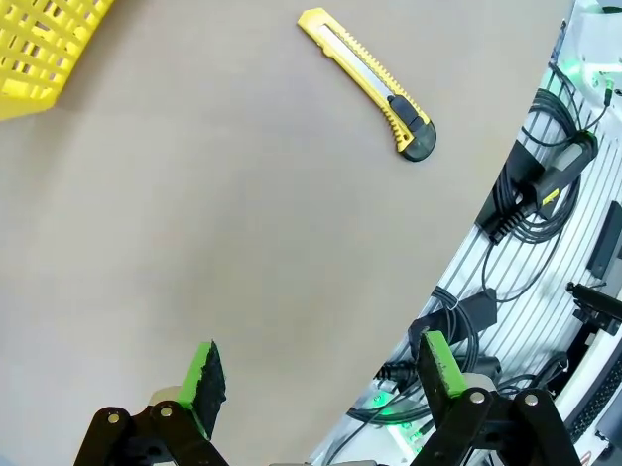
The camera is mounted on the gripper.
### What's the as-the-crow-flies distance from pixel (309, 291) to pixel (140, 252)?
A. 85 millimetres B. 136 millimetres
B. 136 millimetres

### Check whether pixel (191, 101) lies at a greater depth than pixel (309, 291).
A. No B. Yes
A. No

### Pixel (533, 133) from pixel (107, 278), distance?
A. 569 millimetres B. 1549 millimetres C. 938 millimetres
A. 569 millimetres

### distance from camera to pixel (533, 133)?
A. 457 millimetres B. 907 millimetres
A. 457 millimetres

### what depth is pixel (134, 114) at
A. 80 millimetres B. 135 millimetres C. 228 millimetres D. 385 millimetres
C. 228 millimetres

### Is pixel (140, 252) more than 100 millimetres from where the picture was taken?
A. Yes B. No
A. Yes

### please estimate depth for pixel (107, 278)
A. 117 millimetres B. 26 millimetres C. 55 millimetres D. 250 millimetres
D. 250 millimetres

